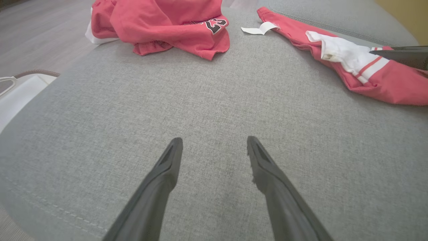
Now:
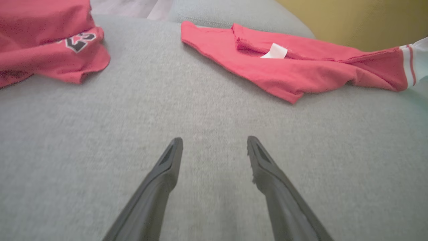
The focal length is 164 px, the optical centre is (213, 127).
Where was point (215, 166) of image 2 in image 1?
[326, 152]
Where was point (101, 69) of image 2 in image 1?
[225, 51]
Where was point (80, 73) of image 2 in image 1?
[213, 51]
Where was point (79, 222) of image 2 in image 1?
[216, 164]
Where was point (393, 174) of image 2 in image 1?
out of view
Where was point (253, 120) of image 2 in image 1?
[364, 120]
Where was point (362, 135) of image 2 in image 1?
out of view
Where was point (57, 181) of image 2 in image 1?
[200, 130]
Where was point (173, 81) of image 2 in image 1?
[285, 71]
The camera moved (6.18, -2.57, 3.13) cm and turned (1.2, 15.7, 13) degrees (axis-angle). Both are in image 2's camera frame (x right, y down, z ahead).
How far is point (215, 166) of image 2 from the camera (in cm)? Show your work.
Match in image 1: (326, 152)
Lens distortion: small
With the camera's turn undone = (326, 152) rotated by (-1.2, -15.7, -13) degrees = (272, 134)
Disparity in x = 272 − 215 = 57 px
Pixels from centre = 272 − 213 = 59 px
Depth = (focal length × move right − pixels from centre × move ahead) / disparity = (164 × 6.18 − 59 × 3.13) / 57 = (1013.52 − 184.67) / 57 = 828.85 / 57 = 14.5 cm
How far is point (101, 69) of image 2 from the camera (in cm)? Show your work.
Match in image 1: (225, 51)
Lens distortion: small
With the camera's turn undone = (225, 51) rotated by (-1.2, -15.7, -13) degrees = (162, 57)
Disparity in x = 162 − 101 = 61 px
Pixels from centre = 162 − 213 = -51 px
Depth = (focal length × move right − pixels from centre × move ahead) / disparity = (164 × 6.18 − (-51) × 3.13) / 61 = (1013.52 − (-159.63)) / 61 = 1173.15 / 61 = 19.2 cm
